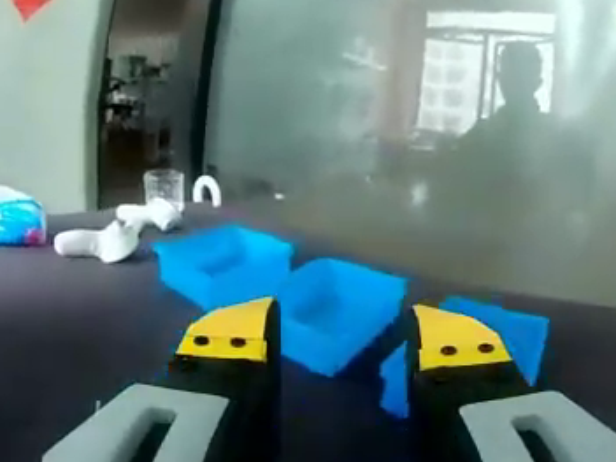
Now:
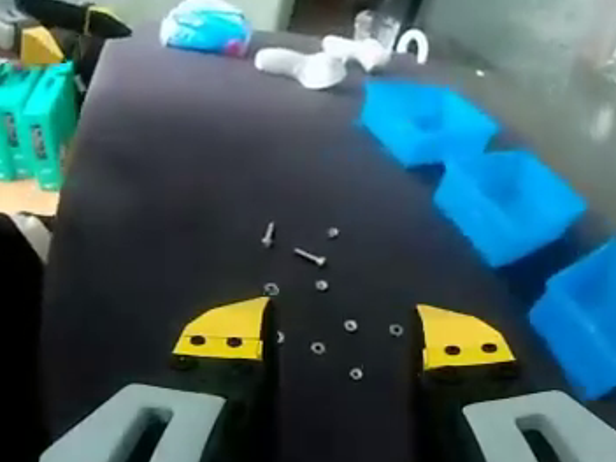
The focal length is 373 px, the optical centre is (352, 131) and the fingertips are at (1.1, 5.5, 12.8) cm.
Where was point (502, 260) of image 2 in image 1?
[336, 368]
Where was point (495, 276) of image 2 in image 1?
[336, 382]
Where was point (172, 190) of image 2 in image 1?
[8, 389]
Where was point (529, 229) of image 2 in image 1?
[356, 328]
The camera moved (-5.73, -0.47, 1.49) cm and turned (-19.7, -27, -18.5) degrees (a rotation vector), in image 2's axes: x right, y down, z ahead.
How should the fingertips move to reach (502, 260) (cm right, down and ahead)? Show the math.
Match in image 1: (336, 368)
Lens distortion: too large to triangulate
Depth by eye: about 32.1 cm
Right of the camera: about 14.4 cm
Down from the camera: about 12.4 cm
Offset = (right, down, depth) - fingertips = (14.4, 12.4, 32.1) - (1.1, 5.5, 12.8) = (13.3, 6.9, 19.3) cm
If I closed now, would that point be between the fingertips? no
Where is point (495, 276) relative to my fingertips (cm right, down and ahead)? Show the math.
Match in image 1: (336, 382)
Lens distortion: too large to triangulate
Depth by eye: about 31.6 cm
Right of the camera: about 13.6 cm
Down from the camera: about 13.8 cm
Offset = (right, down, depth) - fingertips = (13.6, 13.8, 31.6) - (1.1, 5.5, 12.8) = (12.5, 8.3, 18.8) cm
If I closed now, would that point be between the fingertips? no
